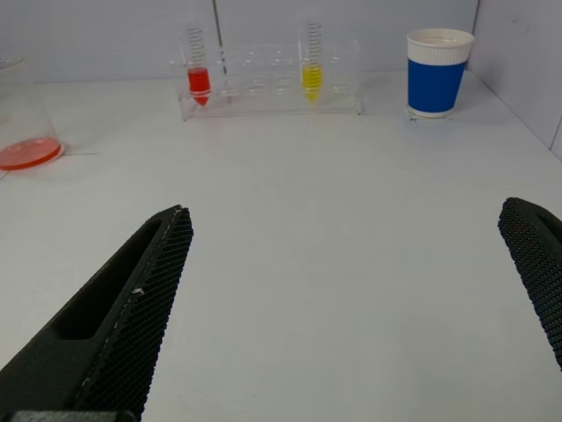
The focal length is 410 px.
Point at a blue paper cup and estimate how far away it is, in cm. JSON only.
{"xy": [449, 52], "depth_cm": 45.9}
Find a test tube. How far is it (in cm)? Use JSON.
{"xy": [309, 27], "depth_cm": 56.2}
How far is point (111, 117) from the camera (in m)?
0.56
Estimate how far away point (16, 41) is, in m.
0.65
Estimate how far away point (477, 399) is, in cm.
22.5
